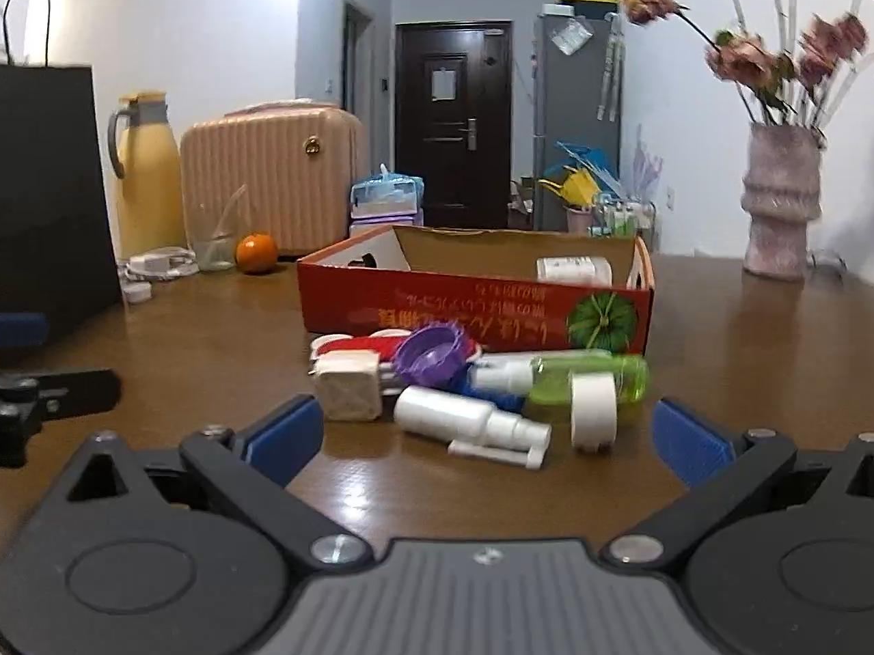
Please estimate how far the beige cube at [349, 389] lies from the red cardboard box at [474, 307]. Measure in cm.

approximately 14.8 cm

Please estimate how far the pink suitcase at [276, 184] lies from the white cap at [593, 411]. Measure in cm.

approximately 63.0 cm

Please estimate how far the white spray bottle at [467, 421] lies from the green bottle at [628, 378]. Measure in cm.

approximately 12.3 cm

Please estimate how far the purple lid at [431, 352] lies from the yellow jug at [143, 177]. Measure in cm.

approximately 72.1 cm

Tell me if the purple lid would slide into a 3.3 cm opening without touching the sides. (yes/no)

no

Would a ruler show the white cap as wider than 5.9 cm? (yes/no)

no

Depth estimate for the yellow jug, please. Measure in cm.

approximately 72.6 cm

